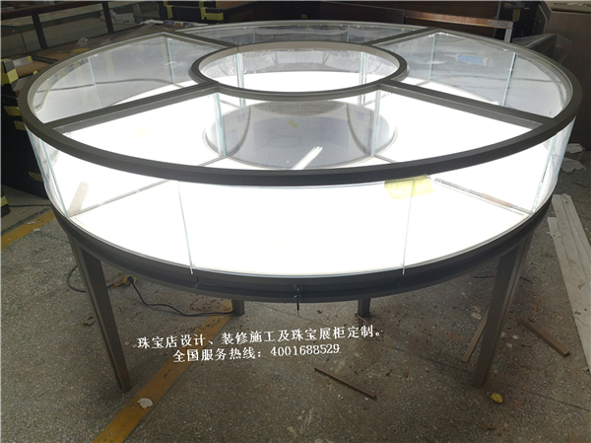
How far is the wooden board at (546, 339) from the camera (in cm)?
189.5
